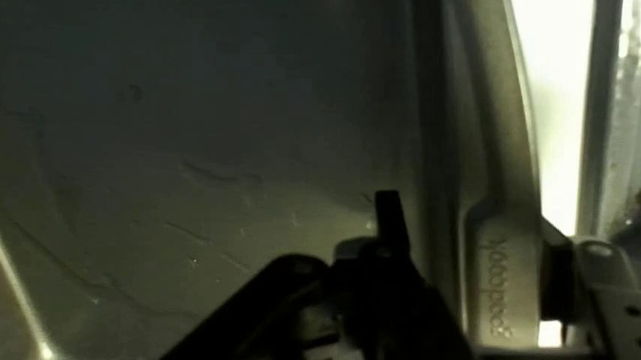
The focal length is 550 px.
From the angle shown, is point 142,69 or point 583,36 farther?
point 142,69

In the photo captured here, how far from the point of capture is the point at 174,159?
0.192 meters

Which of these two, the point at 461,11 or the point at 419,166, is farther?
the point at 419,166

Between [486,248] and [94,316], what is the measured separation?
0.178m

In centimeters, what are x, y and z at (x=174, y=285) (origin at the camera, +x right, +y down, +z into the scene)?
(-5.7, 4.1, 22.0)

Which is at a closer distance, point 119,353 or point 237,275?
point 237,275

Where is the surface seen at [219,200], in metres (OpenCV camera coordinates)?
(-0.035, 0.007, 0.196)

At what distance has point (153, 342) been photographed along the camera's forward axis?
239 mm

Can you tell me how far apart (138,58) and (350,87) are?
6.9 cm

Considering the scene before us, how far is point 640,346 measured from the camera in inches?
3.38

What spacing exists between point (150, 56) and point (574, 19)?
128 mm

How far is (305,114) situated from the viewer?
0.174m

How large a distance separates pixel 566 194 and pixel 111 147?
0.155 meters

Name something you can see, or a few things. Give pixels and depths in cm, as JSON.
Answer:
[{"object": "baking tray", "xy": [184, 111], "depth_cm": 18.3}, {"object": "burner grate", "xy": [624, 73], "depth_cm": 15.4}]

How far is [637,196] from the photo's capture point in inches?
6.71

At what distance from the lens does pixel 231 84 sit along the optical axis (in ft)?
0.572

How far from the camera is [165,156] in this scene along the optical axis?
192 mm

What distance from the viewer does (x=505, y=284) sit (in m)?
0.133
